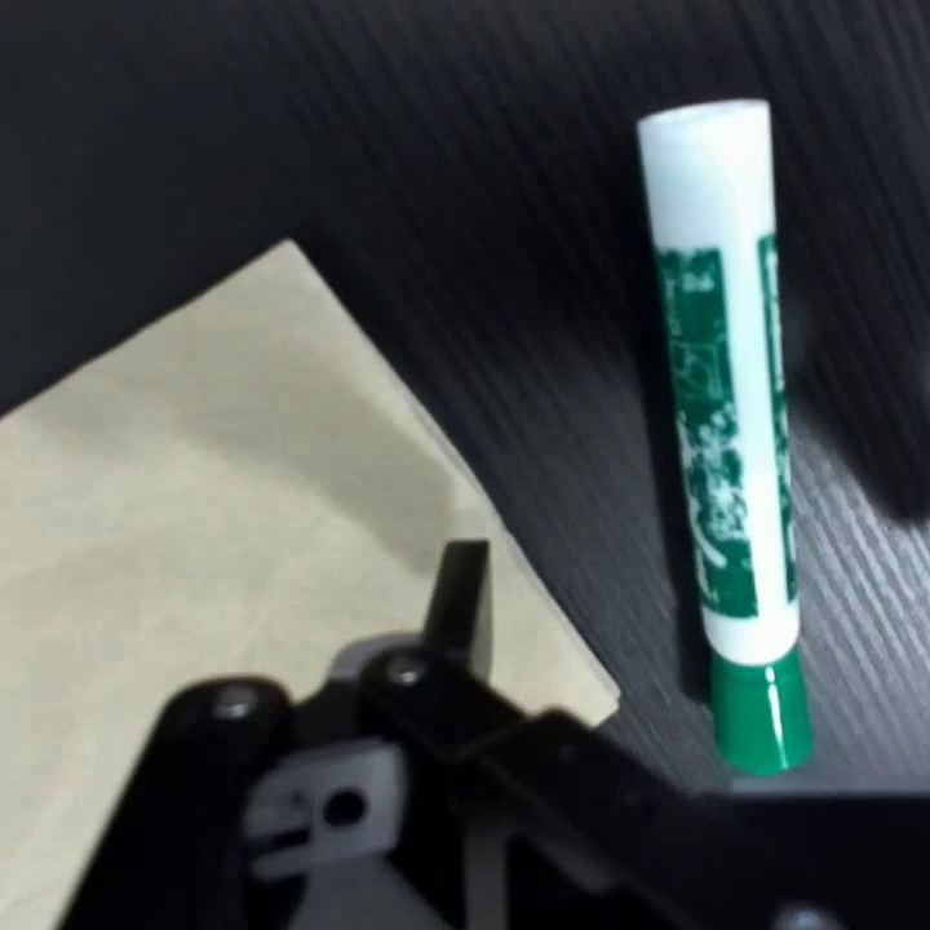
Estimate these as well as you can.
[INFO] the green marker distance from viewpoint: 0.15 metres
